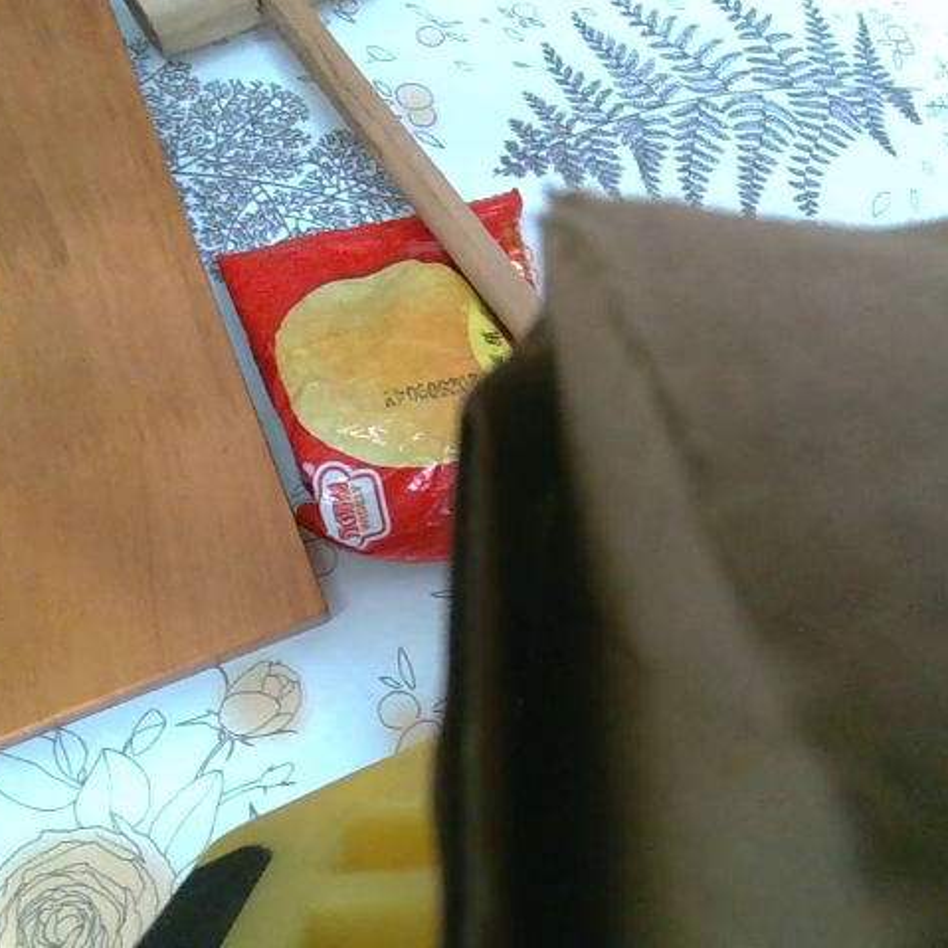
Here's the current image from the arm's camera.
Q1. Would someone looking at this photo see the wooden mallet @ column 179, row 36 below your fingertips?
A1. No.

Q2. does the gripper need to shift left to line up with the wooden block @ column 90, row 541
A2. Yes.

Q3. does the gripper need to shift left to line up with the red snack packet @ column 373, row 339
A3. Yes.

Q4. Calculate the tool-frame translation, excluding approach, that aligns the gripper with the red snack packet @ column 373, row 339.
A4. 3.7 cm to the left; 2.0 cm up.

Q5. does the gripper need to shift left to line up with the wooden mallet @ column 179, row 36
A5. Yes.

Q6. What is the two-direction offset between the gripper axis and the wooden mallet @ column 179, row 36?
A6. 9.5 cm to the left; 8.8 cm up.

